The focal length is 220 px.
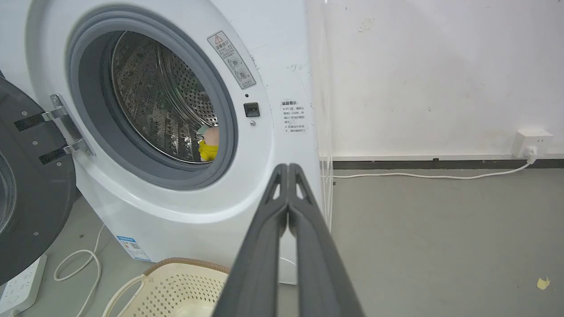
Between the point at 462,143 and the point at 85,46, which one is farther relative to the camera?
the point at 462,143

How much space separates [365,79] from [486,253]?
0.616 meters

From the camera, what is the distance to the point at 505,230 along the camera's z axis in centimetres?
59.9

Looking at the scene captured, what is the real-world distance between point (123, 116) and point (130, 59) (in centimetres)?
13.0

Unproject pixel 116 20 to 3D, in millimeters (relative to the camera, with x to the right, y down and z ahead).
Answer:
(-243, -202, 308)

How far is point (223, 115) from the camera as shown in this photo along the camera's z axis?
0.351 meters

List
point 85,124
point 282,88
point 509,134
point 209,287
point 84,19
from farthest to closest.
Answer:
point 509,134 > point 209,287 > point 85,124 > point 84,19 > point 282,88

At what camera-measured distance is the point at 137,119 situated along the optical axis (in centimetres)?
53.0

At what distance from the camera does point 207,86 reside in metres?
0.330

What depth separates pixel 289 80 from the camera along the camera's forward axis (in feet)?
0.927

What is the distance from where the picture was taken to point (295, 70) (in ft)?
0.901

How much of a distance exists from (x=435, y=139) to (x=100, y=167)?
3.425ft

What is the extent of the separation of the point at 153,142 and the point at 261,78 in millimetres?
409

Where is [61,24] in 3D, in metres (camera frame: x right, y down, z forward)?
(-0.359, -0.220, 0.334)

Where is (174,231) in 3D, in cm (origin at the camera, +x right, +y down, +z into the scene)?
(-26.7, 18.1, 53.8)

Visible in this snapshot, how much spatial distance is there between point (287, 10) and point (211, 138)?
0.392 meters

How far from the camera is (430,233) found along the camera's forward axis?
64.0 cm

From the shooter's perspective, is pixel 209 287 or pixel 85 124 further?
pixel 209 287

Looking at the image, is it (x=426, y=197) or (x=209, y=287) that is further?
(x=426, y=197)

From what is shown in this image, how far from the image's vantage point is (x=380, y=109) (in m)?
0.793

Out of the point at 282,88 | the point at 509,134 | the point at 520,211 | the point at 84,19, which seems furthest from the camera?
the point at 509,134

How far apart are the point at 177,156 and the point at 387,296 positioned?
0.628 metres

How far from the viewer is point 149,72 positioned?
530 millimetres
